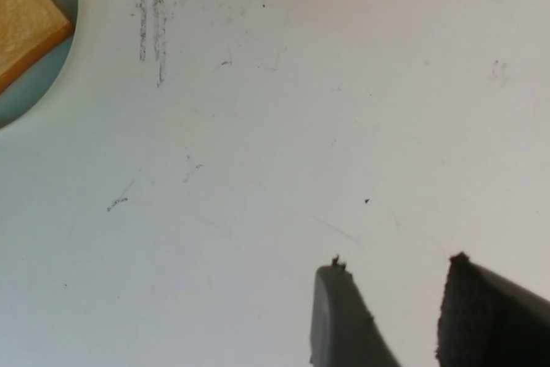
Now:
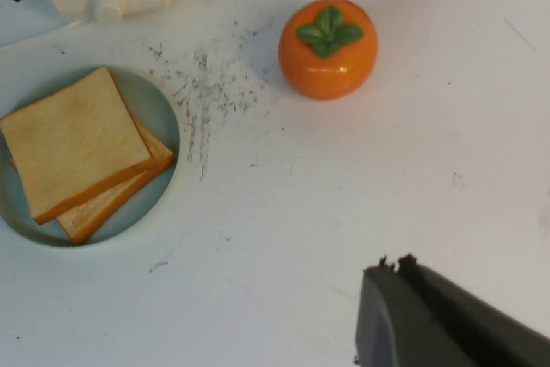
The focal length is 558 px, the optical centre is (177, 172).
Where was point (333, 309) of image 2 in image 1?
[327, 249]
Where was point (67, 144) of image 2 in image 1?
out of view
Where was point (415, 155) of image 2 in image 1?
[443, 37]
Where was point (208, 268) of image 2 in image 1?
[176, 203]
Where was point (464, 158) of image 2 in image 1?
[510, 39]
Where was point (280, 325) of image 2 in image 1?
[265, 270]
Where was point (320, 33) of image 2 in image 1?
out of view
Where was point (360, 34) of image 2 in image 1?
out of view
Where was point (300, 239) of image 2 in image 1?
[287, 163]
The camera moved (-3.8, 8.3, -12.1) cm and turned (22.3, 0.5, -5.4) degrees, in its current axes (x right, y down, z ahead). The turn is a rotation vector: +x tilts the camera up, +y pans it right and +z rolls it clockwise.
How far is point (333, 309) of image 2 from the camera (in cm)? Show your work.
Same point in image 1: (327, 249)
Lens distortion: small
Corrected for the turn = (327, 249) rotated by (-22.3, -0.5, 5.4) degrees = (324, 512)
Shift in y = 512 - 309 = 203 px
Pixels from centre = 512 - 172 = 340 px
Depth = (focal length * move down - pixels from centre * move ahead) / shift = (558 * 8.3 - 340 * (-12.1)) / 203 = (4631.4 - (-4114)) / 203 = 8745.4 / 203 = 43.1 cm
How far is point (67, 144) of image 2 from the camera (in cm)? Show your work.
Same point in image 1: out of view, so can't triangulate
Depth: about 50.1 cm
